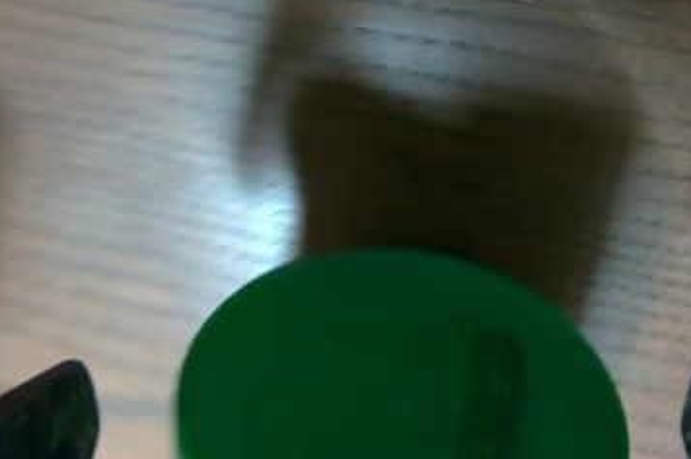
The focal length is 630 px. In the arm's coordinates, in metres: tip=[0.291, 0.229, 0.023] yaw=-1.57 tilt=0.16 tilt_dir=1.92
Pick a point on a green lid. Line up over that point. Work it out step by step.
Green lid: at (398, 403)
Where the gripper would land: (380, 419)
Gap right in the image ~ 0.002 m
Gap up in the image ~ 0.006 m
Image right, in the arm's axes = (cos(yaw), sin(yaw)) = (cos(-1.57), sin(-1.57)) = (0.001, -1.000)
Image up, in the arm's axes = (-sin(yaw), cos(yaw)) = (1.000, 0.001)
Move = gap right * image right + gap up * image up = 0.002 * (0.001, -1.000) + 0.006 * (1.000, 0.001) = (0.006, -0.002) m
New position = tip + move = (0.291, 0.229) + (0.006, -0.002) = (0.297, 0.227) m
Distance to move = sqrt(0.006**2 + (-0.002)**2) = 0.006 m
Already lined up (within 0.02 m)? 0.006 < 0.02, so yes
